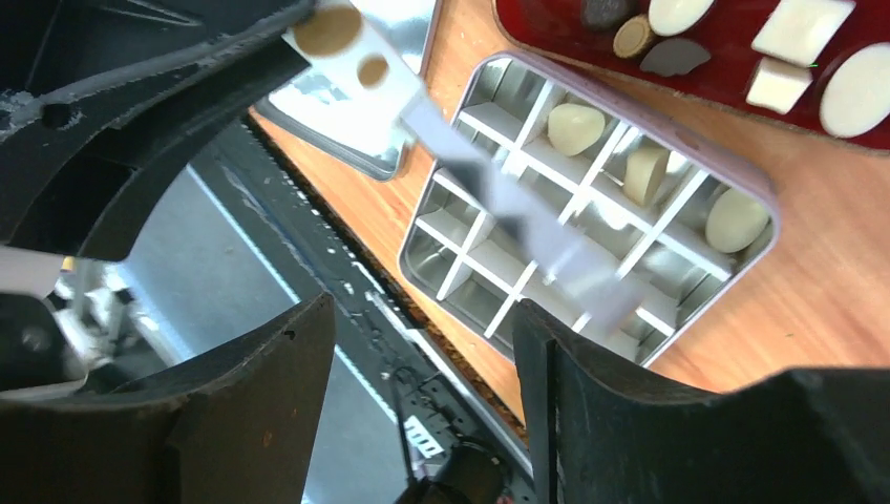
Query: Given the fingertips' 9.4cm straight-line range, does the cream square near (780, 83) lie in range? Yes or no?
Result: no
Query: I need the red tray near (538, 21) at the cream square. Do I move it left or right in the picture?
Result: right
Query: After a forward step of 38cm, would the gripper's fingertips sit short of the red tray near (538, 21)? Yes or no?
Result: no
